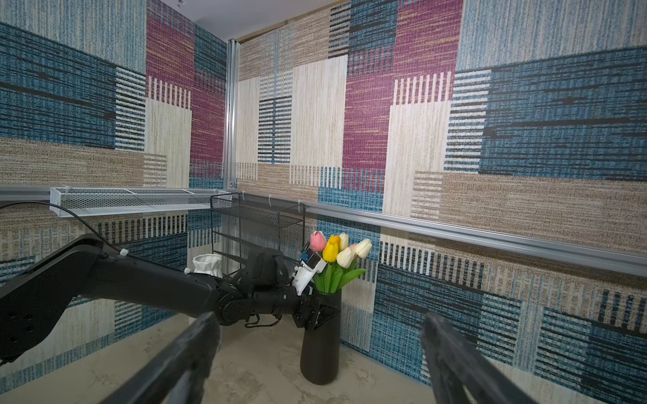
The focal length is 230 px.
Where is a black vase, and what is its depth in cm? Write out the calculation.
Pixel: (320, 347)
Endpoints: (304, 335), (339, 337)
Size in the image = sqrt((339 - 304)**2 + (337 - 335)**2) = 35 px
Actual size ~ 8.7 cm
Distance from the camera = focal length * actual size / size in the image = 230 * 8.7 / 35 = 57.2 cm
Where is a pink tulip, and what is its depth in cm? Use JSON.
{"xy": [317, 239], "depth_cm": 53.3}
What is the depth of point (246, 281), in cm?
45.9
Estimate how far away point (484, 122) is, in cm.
50.3
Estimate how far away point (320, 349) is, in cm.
54.0
